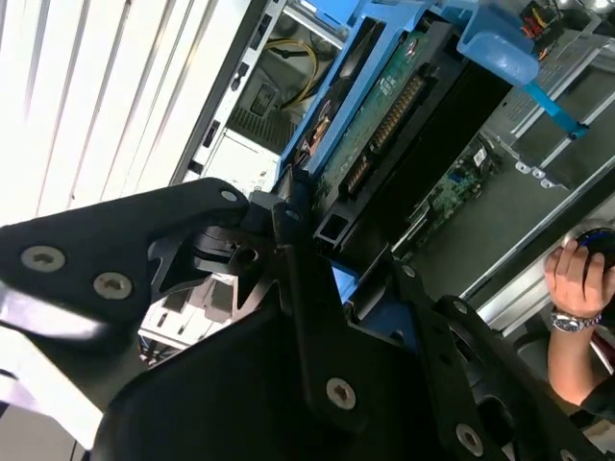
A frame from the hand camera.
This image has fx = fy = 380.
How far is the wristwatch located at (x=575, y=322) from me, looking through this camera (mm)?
638 mm.
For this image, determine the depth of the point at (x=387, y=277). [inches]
It's roughly 4.7 in from the lens.
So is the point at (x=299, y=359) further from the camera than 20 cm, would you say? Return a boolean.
false
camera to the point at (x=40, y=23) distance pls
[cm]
About 42.9 cm.
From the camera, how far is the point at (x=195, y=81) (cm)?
Roughly 29.6 cm from the viewpoint.
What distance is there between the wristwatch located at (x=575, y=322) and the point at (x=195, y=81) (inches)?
It's about 27.4 in.
